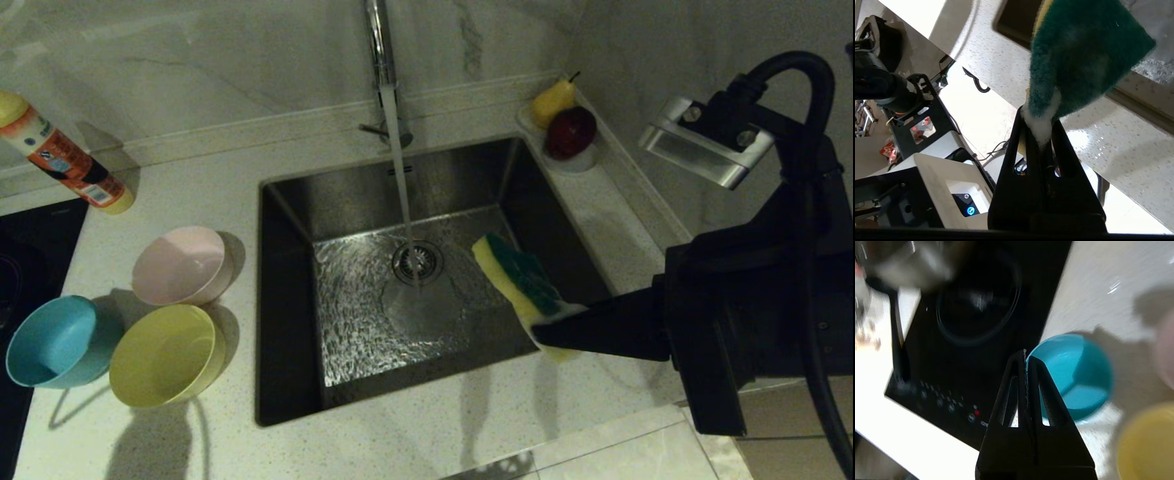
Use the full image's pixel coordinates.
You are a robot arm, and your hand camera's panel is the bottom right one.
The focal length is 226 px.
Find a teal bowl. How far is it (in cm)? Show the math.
Pixel: (1075, 374)
Edge pixels: (1055, 336), (1101, 406)
Apparent size = sqrt((1101 - 1055)**2 + (406 - 336)**2) = 84 px
Actual size ~ 10.5 cm
Distance from the camera = focal length * actual size / apparent size = 226 * 10.5 / 84 = 28.2 cm
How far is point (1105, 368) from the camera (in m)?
0.27
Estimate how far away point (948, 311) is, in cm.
45.4
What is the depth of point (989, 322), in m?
0.40
